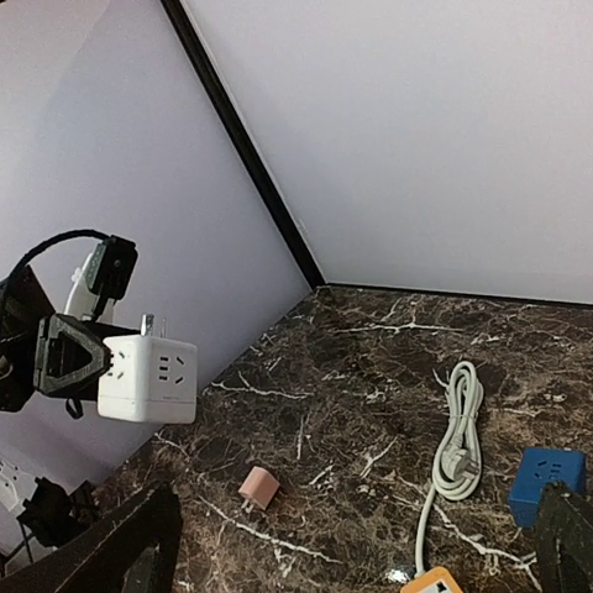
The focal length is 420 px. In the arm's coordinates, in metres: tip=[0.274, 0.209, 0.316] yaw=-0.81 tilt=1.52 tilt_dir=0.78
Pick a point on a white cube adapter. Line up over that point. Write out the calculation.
White cube adapter: pixel (148, 386)
Going straight down, the gripper lands: below the image
Error right in the image ~ -0.154 m
Error up in the image ~ 0.130 m
Image right, in the arm's axes = (cos(yaw), sin(yaw)) = (cos(-0.81), sin(-0.81)) = (0.689, -0.724)
Image up, in the arm's axes = (-sin(yaw), cos(yaw)) = (0.724, 0.689)
Move = error right * image right + error up * image up = -0.154 * (0.689, -0.724) + 0.130 * (0.724, 0.689) = (-0.012, 0.201) m
Goal = tip + move = (0.274, 0.209) + (-0.012, 0.201) = (0.262, 0.410) m
Length of the move = sqrt((-0.012)**2 + 0.201**2) = 0.201 m
Lined up before moving (within 0.02 m)? 0.201 >= 0.02, so no
